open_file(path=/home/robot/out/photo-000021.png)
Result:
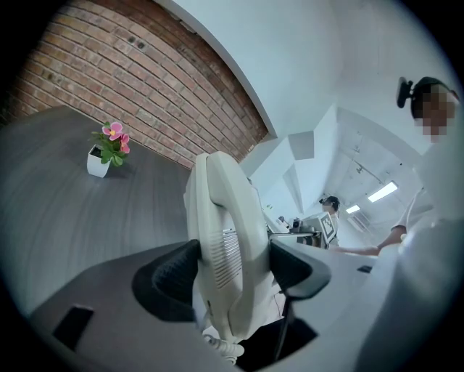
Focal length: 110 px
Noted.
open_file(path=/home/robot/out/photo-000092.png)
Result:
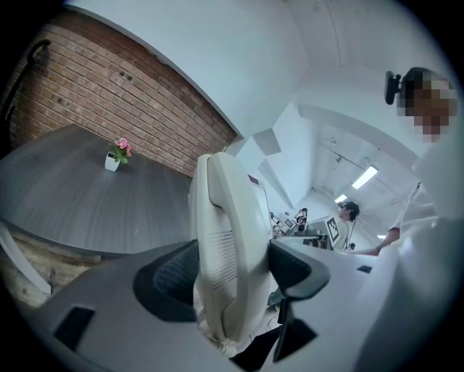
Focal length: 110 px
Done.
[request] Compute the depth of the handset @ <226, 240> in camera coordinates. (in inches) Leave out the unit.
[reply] 3.6
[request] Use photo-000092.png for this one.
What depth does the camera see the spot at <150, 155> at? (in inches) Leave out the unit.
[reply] 30.1
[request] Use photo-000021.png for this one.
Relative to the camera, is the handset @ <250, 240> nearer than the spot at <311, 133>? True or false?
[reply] true
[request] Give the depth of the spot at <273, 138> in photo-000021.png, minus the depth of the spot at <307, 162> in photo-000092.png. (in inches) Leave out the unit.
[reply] -69.2
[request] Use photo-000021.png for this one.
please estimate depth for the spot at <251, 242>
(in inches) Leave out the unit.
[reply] 2.9
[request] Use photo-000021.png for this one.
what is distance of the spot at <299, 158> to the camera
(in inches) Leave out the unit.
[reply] 41.3
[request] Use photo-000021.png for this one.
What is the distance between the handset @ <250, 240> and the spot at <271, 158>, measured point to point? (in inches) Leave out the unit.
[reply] 35.9
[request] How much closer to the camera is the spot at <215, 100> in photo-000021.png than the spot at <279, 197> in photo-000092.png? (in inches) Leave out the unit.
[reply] 98.0
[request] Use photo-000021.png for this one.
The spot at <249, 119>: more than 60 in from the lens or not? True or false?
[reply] false
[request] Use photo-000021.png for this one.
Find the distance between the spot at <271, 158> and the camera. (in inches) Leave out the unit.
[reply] 34.8
